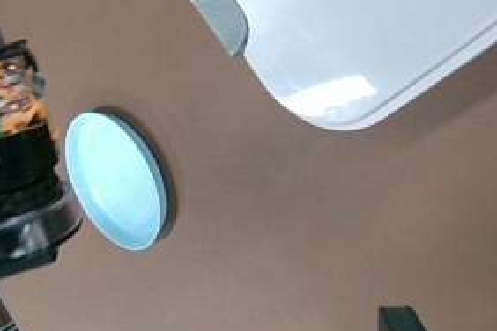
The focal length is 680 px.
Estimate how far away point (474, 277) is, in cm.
55.4
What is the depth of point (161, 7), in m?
0.721
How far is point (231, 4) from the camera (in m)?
0.434
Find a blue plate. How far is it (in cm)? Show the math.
Position in the image: (110, 162)
Edge pixels: (83, 113), (149, 245)
Apparent span = √((149 − 83)² + (245 − 113)²) = 148 px
Real span ≈ 18.5 cm
Distance = focal length × real span ÷ apparent span = 680 × 18.5 ÷ 148 = 85.0 cm
